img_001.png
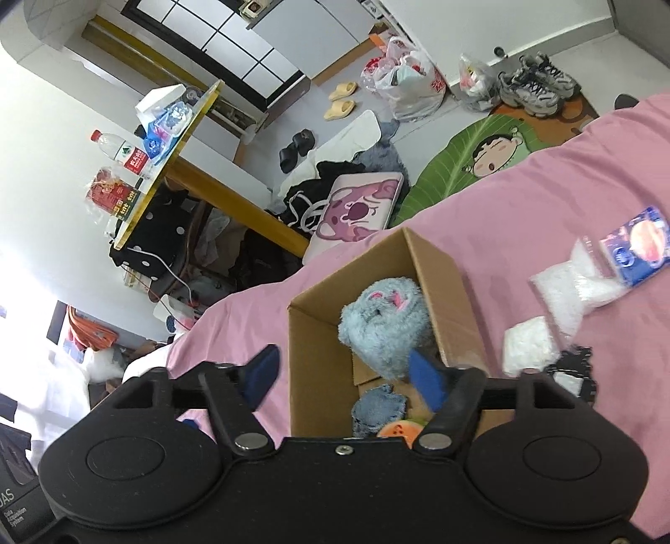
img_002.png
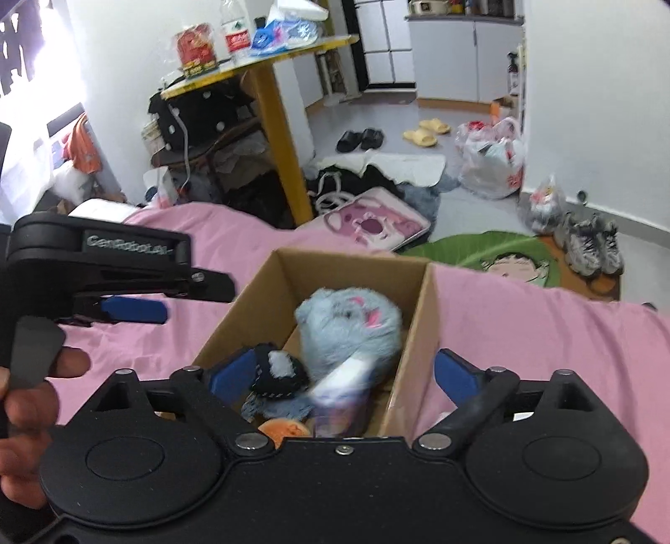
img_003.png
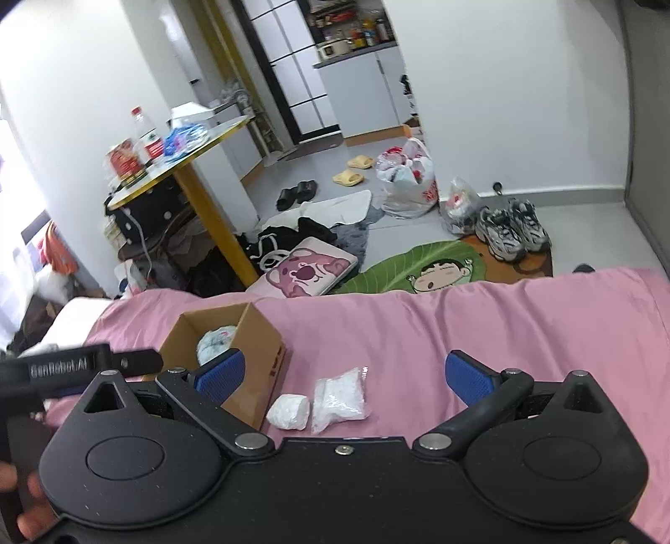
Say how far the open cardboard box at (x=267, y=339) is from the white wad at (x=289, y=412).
About 10.1 cm, straight-line.
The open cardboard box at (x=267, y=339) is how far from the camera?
Around 37.9 cm.
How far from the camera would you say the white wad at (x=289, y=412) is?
It's about 31.4 cm away.
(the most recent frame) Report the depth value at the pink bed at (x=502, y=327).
Maybe 31.4 cm.
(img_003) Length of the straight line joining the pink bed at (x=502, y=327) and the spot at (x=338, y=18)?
269.0 cm or so.
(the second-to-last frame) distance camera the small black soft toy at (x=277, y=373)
24.4 cm from the camera.
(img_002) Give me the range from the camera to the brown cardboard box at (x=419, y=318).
It's about 19.7 cm away.
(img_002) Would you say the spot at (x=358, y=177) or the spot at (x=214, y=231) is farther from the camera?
The spot at (x=358, y=177) is further away.
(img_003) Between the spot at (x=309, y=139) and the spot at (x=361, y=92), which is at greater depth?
The spot at (x=309, y=139) is deeper.
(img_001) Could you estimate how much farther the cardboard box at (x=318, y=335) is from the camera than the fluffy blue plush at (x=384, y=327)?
Looks like 7.6 cm.
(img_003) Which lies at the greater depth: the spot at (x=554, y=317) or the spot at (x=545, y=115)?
The spot at (x=545, y=115), it's more distant.
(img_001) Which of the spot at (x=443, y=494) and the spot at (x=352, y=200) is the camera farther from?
It would be the spot at (x=352, y=200).
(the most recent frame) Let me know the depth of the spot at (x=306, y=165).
239.9 cm.
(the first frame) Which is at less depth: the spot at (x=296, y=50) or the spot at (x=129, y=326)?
The spot at (x=129, y=326) is the nearer one.
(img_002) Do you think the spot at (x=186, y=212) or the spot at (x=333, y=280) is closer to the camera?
That would be the spot at (x=333, y=280).
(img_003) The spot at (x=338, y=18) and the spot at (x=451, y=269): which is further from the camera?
The spot at (x=338, y=18).
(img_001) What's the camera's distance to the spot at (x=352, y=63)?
The camera is 183.4 cm from the spot at (x=352, y=63).
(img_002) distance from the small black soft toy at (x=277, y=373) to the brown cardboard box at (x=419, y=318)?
Close to 12.5 cm.
